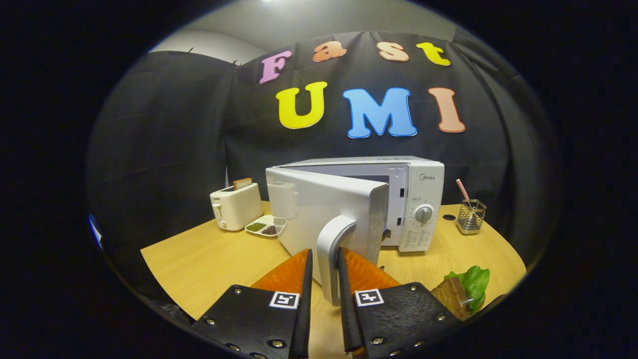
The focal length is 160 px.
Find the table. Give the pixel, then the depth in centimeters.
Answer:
[199, 259], 31.5 centimeters

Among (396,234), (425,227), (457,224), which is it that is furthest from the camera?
(457,224)

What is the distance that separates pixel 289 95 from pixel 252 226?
32.95 inches

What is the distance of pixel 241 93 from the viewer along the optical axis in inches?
36.69

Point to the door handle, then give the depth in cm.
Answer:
(333,250), 12.9 cm

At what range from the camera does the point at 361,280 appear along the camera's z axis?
0.09 meters

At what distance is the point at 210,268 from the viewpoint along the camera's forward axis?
29.0 cm

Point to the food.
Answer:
[466,289]

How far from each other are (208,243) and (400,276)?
568 millimetres

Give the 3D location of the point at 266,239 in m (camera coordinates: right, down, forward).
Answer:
(-0.178, 0.193, 0.466)

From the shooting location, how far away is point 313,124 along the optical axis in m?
0.81

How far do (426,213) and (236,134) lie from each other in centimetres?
120.3

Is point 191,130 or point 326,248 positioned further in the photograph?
point 191,130

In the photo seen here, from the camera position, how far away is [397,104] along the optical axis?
0.63m

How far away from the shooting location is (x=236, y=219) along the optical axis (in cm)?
52.1

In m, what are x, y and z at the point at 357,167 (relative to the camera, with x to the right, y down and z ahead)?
(0.071, -0.044, 0.330)

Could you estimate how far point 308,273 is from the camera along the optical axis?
3.77 inches

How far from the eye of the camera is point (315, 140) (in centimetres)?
82.0

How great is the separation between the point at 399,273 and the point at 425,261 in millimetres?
83

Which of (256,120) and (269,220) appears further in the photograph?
(256,120)
